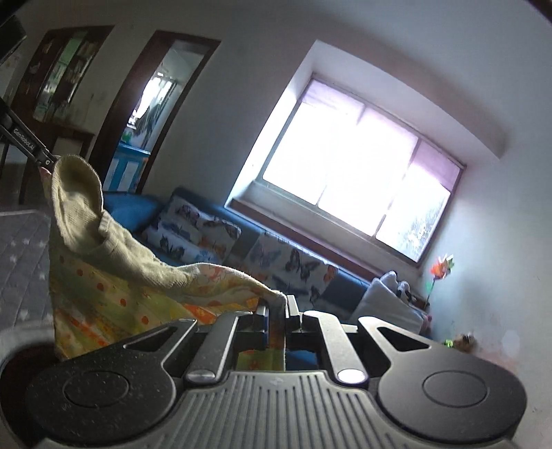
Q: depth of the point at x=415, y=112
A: 212.4 cm
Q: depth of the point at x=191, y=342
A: 8.0 cm
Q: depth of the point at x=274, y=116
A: 206.2 cm
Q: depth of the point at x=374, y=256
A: 256.8 cm
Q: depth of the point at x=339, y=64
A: 201.5 cm
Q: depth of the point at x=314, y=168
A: 267.9 cm
